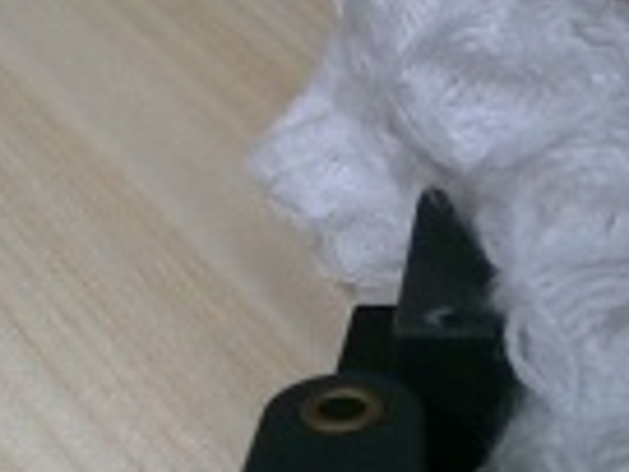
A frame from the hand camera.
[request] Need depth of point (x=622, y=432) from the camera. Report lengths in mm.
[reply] 67 millimetres
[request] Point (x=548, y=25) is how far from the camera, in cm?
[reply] 8.1 centimetres
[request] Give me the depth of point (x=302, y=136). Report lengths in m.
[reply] 0.105 metres
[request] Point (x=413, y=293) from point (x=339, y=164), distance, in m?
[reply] 0.026 metres
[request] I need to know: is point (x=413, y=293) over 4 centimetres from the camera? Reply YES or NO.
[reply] YES
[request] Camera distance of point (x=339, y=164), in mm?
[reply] 102 millimetres
